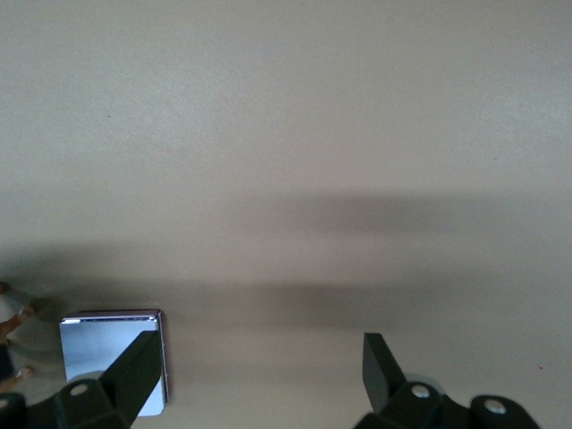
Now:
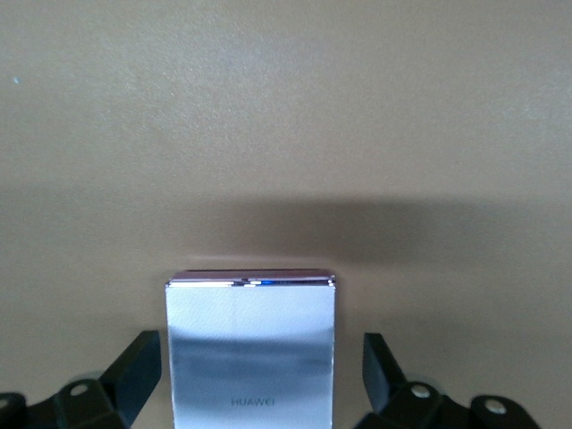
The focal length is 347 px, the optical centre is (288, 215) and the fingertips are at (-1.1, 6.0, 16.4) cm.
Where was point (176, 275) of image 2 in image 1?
[68, 315]
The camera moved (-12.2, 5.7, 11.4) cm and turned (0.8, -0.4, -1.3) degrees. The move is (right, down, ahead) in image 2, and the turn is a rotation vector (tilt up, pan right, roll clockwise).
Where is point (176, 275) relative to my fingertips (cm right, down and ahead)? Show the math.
In image 1: (68, 315)
Lens distortion: small
Without the rotation = (68, 315) rotated by (-0.8, 0.4, 1.3) degrees = (68, 315)
Disparity in x = 68 - 176 = -108 px
Pixels from centre = 68 - 288 = -220 px
Depth = (focal length × move right - pixels from centre × move ahead) / disparity = (347 × (-12.2) - (-220) × 11.4) / (-108) = (-4233.4 - (-2508)) / (-108) = -1725.4 / (-108) = 16.0 cm
Right of the camera = (x - centre x) × depth / focal length = (176 - 288) × 16.0 / 347 = -5.2 cm
Down from the camera = (y - centre y) × depth / focal length = (275 - 215) × 16.0 / 347 = 2.8 cm
From the fingertips = (right, down, depth) - fingertips = (-5.2, 2.8, 16.0) - (-1.1, 6.0, 16.4) = (-4.1, -3.2, -0.4) cm
Is that point where the fingertips would close? no
